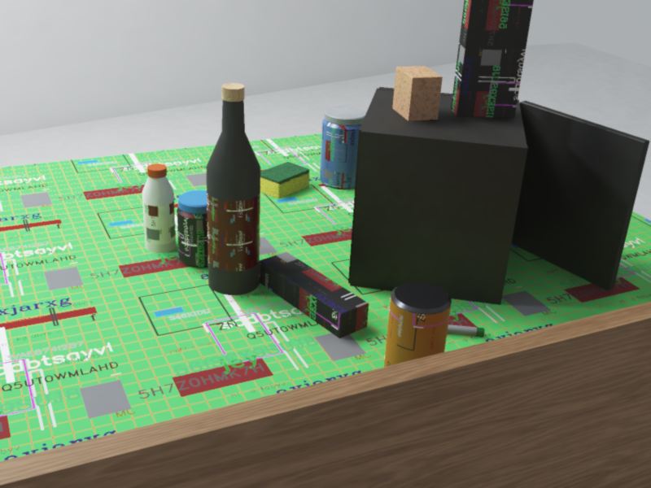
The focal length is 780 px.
As far as I can tell, the box @ (417, 93) is 112 centimeters from the camera.
The z-distance from the camera to the jar @ (193, 228) is 118 centimeters.
Straight-line distance, the jar @ (193, 228) to the box @ (417, 93): 39 centimeters.
The vector from point (401, 202) to point (222, 175) has a length of 26 centimeters.
Seen from the camera, point (222, 175) lies at a depth of 107 centimeters.
